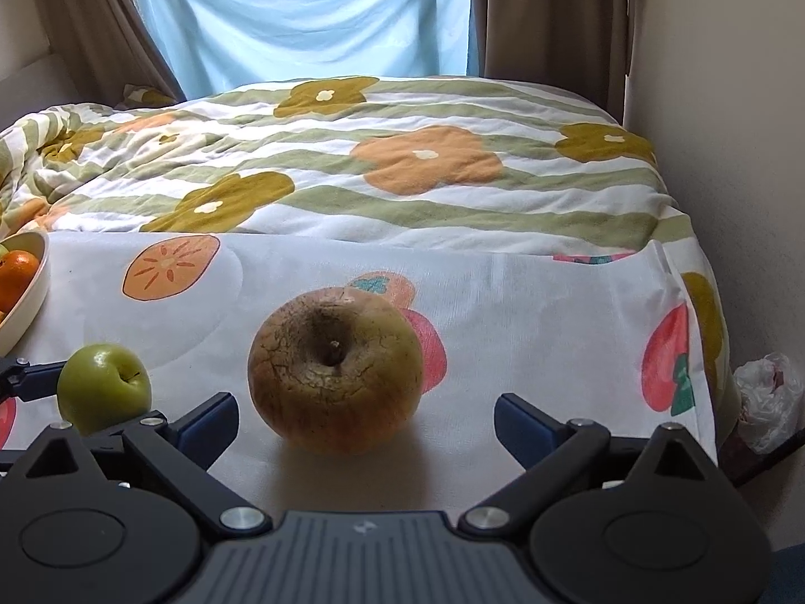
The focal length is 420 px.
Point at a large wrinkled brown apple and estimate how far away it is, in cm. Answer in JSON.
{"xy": [334, 359], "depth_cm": 15.8}
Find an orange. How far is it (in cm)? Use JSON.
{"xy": [10, 276], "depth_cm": 25.5}
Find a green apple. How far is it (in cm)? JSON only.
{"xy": [104, 387], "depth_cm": 17.1}
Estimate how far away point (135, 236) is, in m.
0.35
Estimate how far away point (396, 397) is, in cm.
15.3
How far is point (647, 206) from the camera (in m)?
0.53
